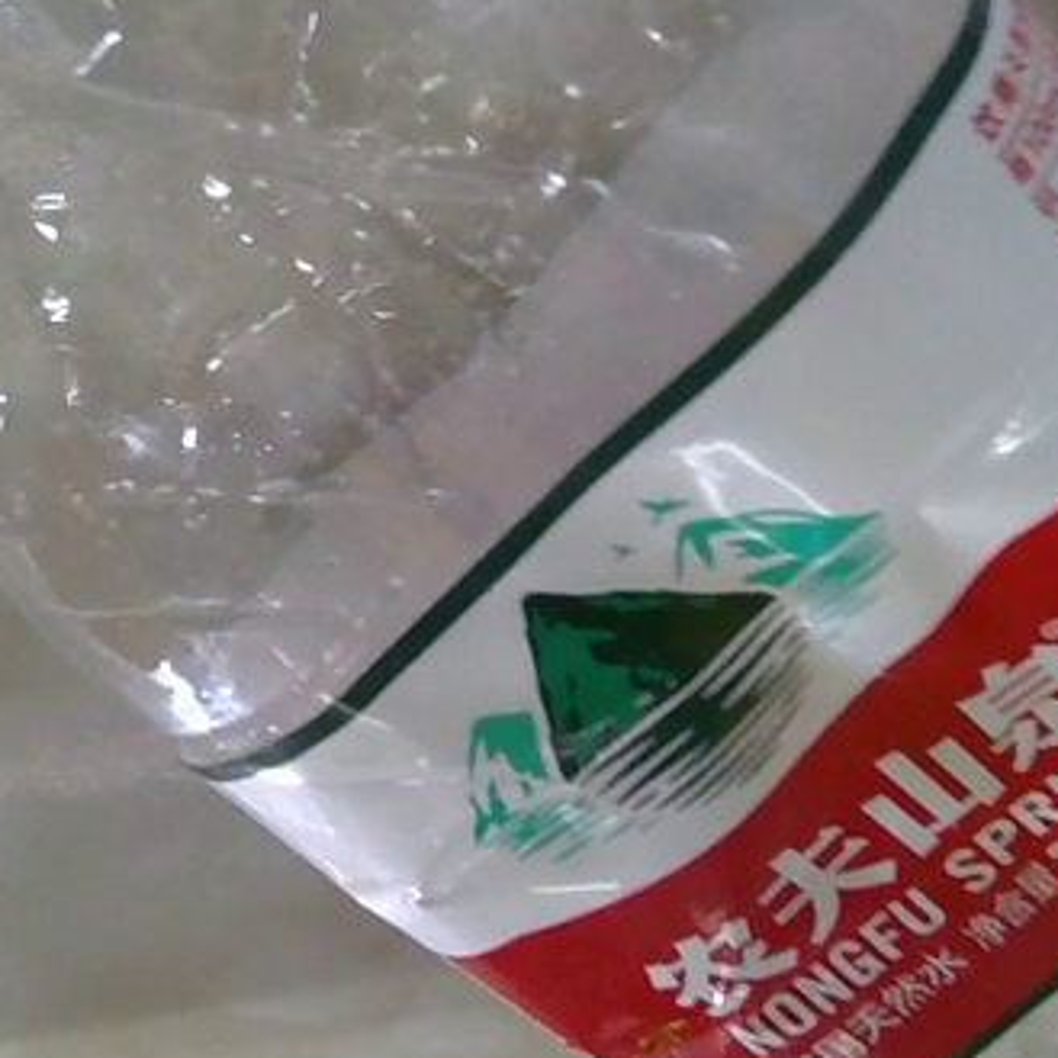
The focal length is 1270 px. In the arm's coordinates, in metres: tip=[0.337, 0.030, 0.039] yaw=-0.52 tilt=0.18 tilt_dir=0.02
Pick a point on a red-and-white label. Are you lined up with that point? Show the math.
Red-and-white label: pixel (799, 683)
Spot straight below the gripper: (549, 980)
Error right in the picture ≈ 0.014 m
Error up in the picture ≈ 0.028 m
Picture right, in the arm's axes = (cos(yaw), sin(yaw)) = (cos(-0.52), sin(-0.52)) = (0.868, -0.497)
Picture up, in the arm's axes = (-sin(yaw), cos(yaw)) = (0.497, 0.868)
Move = error right × picture right + error up × picture up = 0.014 × (0.868, -0.497) + 0.028 × (0.497, 0.868) = (0.026, 0.017) m
Target = tip + move = (0.337, 0.030) + (0.026, 0.017) = (0.363, 0.047) m
Distance to move = √(0.026² + 0.017²) = 0.031 m
Lined up (within 0.02 m)? 0.031 ≥ 0.02, so no
